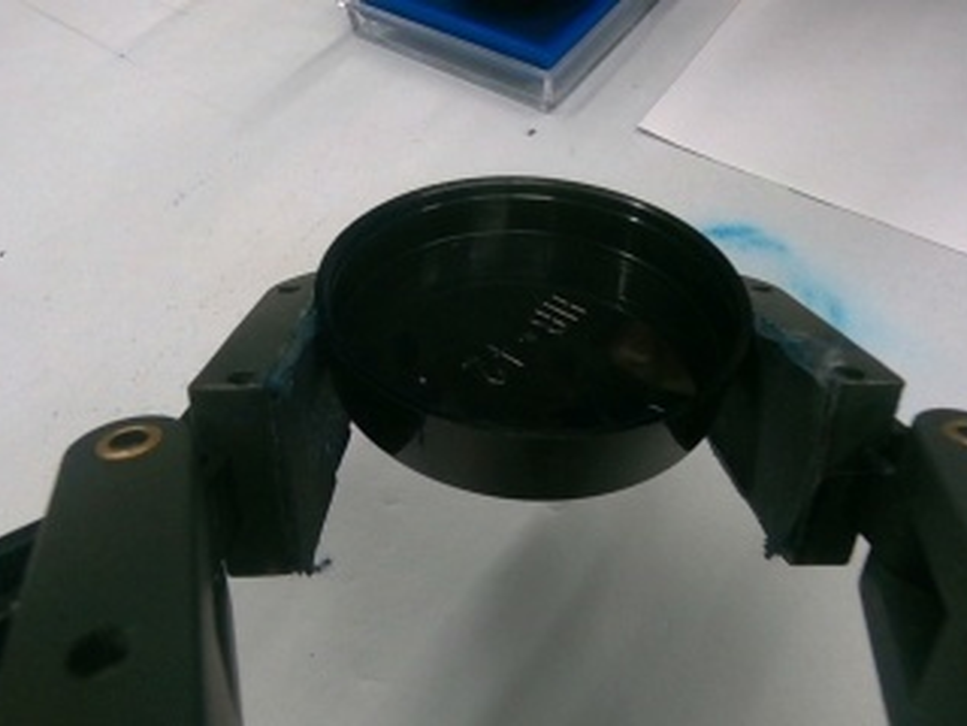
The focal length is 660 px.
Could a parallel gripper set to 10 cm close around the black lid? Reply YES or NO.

YES

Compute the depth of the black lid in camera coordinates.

Close to 10.5 cm.

